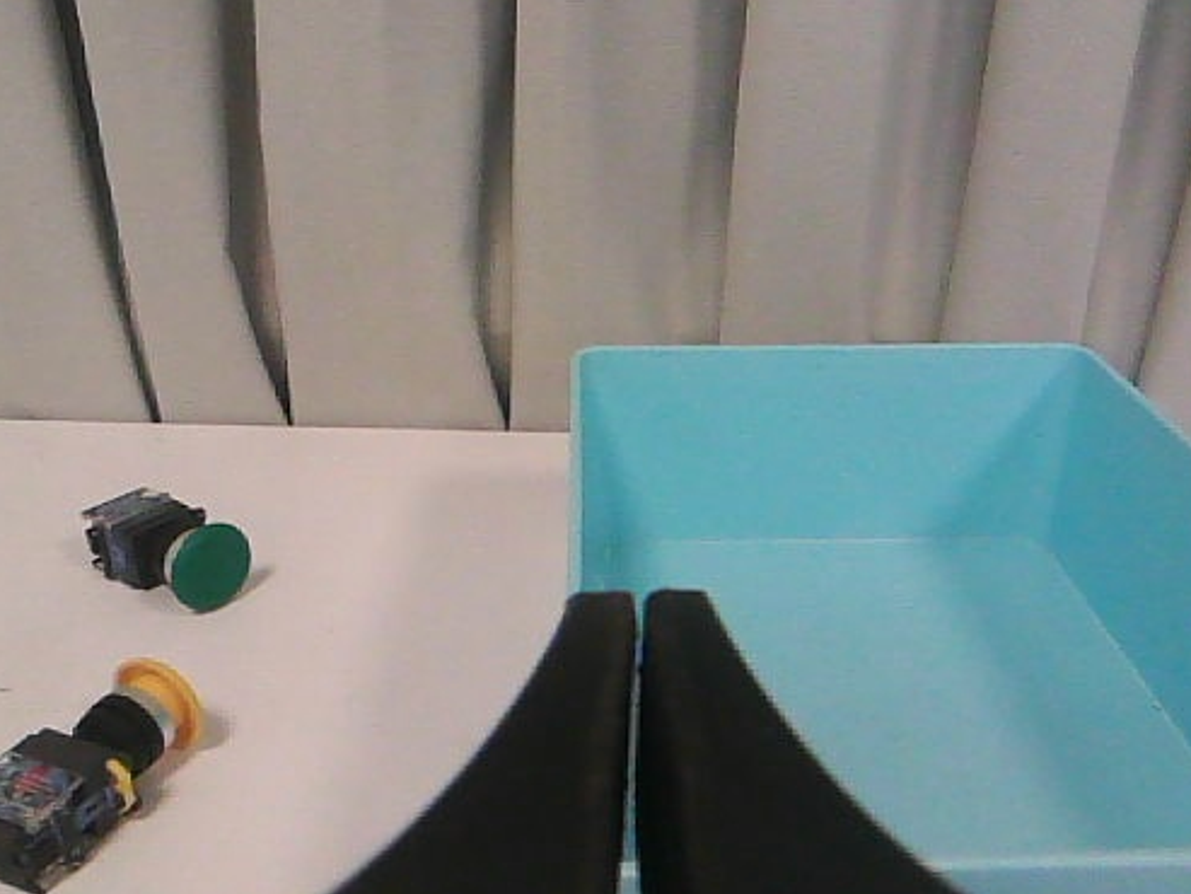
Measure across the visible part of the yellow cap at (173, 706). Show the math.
True size: about 3.6 cm
Opposite edges: (133, 661), (199, 735)
Size in pixels = sqrt((199 - 133)^2 + (735 - 661)^2) = 99 px
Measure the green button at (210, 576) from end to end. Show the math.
True size: about 3.7 cm
Opposite edges: (210, 525), (210, 610)
Size in pixels = 610 - 525 = 85 px
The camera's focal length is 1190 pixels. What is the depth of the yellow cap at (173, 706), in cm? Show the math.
Depth = focal length * true size / size in pixels = 1190 * 3.6 / 99 = 43.3 cm
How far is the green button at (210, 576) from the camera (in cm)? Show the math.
Depth = focal length * true size / size in pixels = 1190 * 3.7 / 85 = 51.8 cm
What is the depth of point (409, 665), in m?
0.495
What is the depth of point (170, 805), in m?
0.416
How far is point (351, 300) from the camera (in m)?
0.652
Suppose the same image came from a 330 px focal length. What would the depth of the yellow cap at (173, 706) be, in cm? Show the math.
Depth = focal length * true size / size in pixels = 330 * 3.6 / 99 = 12.0 cm
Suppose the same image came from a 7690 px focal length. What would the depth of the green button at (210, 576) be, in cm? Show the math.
Depth = focal length * true size / size in pixels = 7690 * 3.7 / 85 = 334.7 cm
